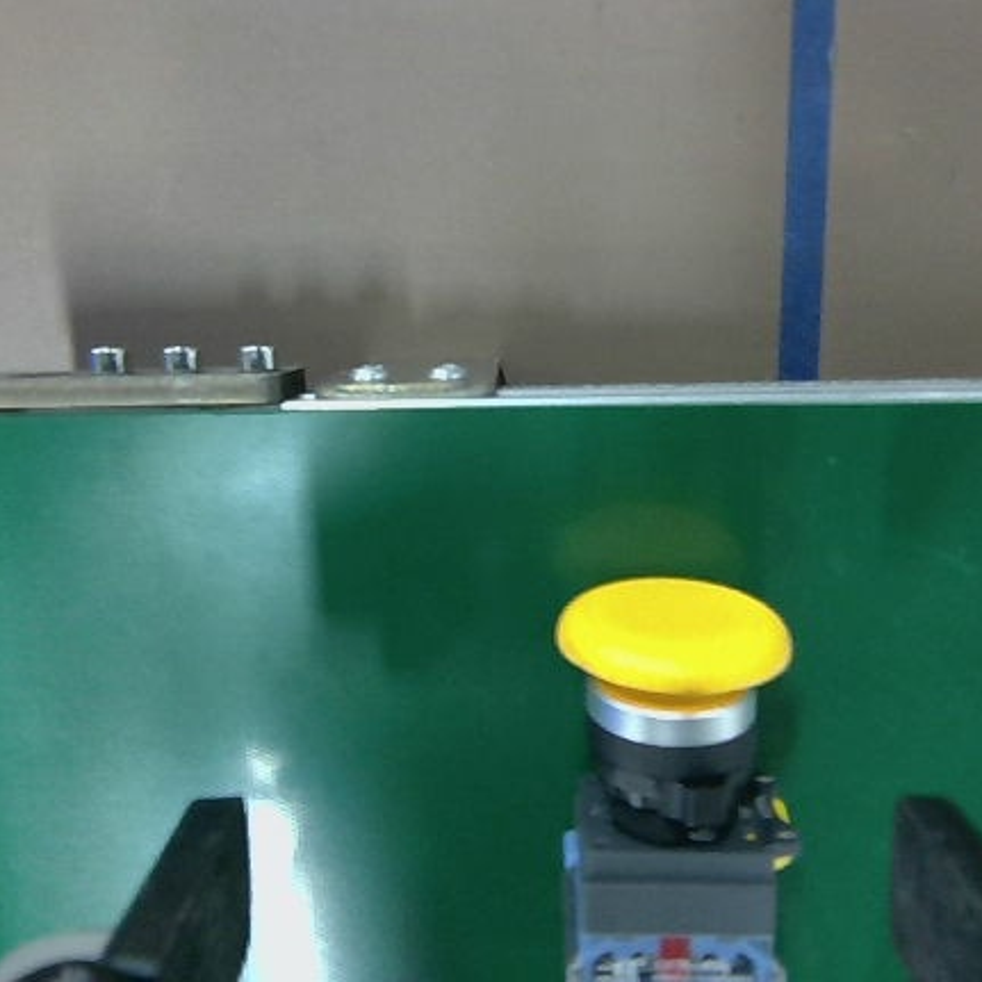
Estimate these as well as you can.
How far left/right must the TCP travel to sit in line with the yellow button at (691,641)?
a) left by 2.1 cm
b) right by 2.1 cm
b) right by 2.1 cm
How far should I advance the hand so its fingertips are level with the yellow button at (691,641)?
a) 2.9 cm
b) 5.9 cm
a) 2.9 cm
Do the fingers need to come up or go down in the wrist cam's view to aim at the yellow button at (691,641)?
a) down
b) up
b) up
